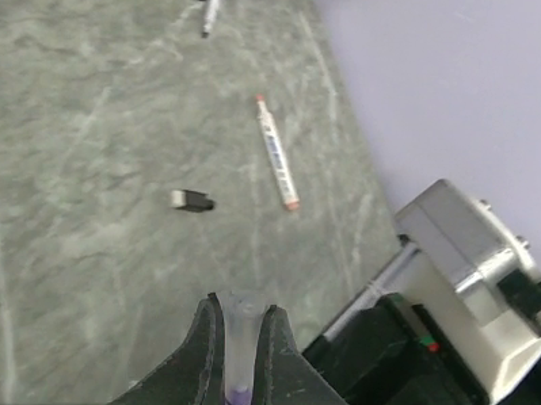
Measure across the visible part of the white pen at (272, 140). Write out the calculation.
Physical size ~ 11.4 cm
Edges: (258, 95), (294, 210)
Size in pixels = sqrt((294 - 258)**2 + (210 - 95)**2) = 121 px
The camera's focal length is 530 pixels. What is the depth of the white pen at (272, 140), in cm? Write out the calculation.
Distance from the camera = focal length * physical size / size in pixels = 530 * 11.4 / 121 = 49.9 cm
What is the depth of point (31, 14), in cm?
33.9
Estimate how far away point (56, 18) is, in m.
0.352
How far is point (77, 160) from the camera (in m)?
0.347
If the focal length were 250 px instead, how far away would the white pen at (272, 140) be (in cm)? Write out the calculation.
Distance from the camera = focal length * physical size / size in pixels = 250 * 11.4 / 121 = 23.6 cm
